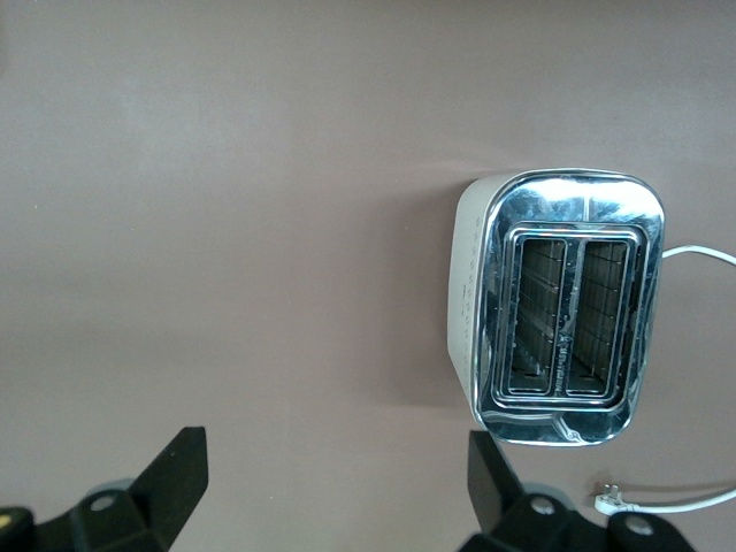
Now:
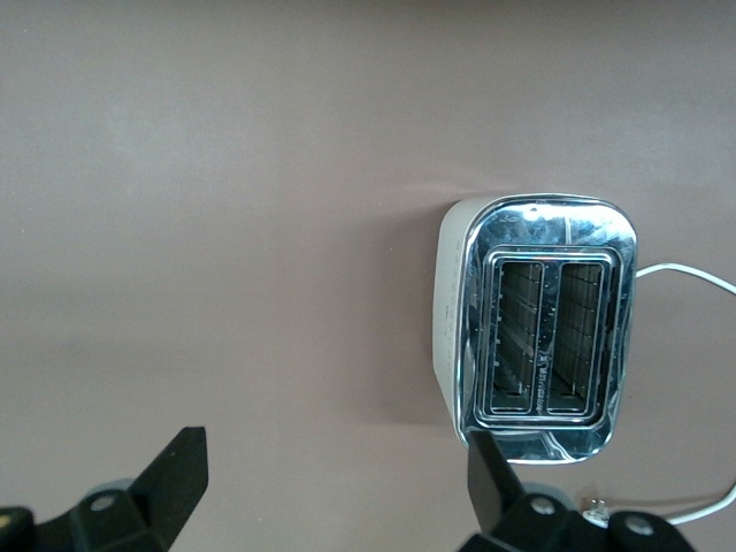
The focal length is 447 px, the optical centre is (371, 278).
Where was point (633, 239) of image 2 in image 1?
[660, 217]
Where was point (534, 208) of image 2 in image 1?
[558, 184]
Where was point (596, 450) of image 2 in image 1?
[614, 433]
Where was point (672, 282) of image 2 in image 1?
[695, 265]
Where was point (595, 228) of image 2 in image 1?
[620, 205]
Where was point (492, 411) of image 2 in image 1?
[510, 391]
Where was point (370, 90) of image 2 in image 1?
[388, 63]
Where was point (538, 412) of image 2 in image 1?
[557, 393]
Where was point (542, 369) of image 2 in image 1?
[562, 350]
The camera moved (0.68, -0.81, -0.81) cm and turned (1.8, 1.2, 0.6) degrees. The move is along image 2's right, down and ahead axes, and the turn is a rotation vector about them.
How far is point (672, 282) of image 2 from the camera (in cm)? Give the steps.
In image 1: (695, 265)
Lens distortion: small
Corrected for the turn = (695, 265) rotated by (-1.8, -1.2, -0.6) degrees = (681, 276)
Shift in x = 681 - 672 = 9 px, too small to triangulate
Estimated depth: about 56.2 cm
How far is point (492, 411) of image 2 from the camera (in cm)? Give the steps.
In image 1: (510, 391)
Lens distortion: small
Corrected for the turn = (510, 391) rotated by (-1.8, -1.2, -0.6) degrees = (502, 404)
Shift in x = 502 - 492 = 10 px
Pixels from centre = 502 - 371 = 131 px
Depth = (focal length * move right - pixels from centre * move ahead) / shift = (447 * 0.68 - 131 * (-0.81)) / 10 = (303.96 - (-106.11)) / 10 = 410.07 / 10 = 41.0 cm
